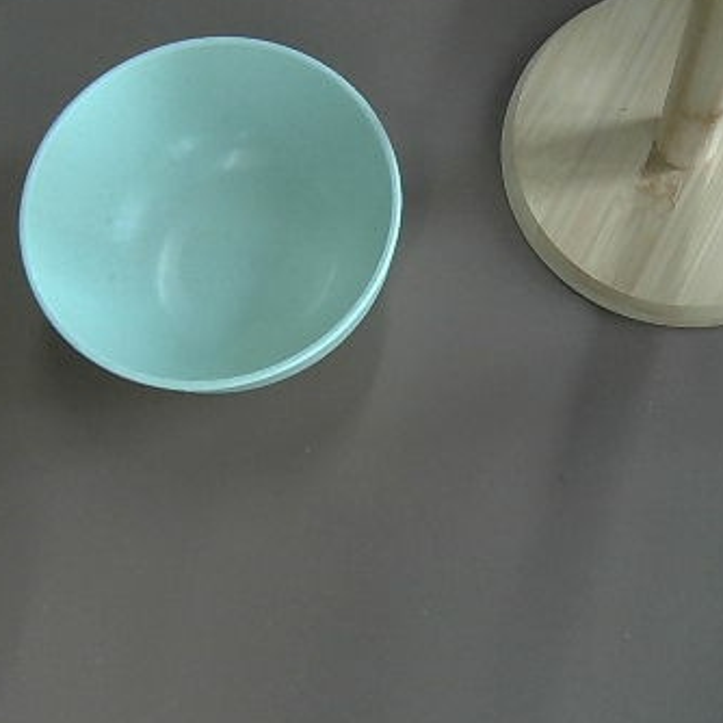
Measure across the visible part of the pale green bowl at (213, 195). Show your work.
Physical size: about 13.3 cm
Edge pixels: (22, 214), (399, 214)
Size in pixels = 399 - 22 = 377 px
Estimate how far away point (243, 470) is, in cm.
38.7
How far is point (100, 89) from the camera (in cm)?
36.5
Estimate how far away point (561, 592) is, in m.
0.37
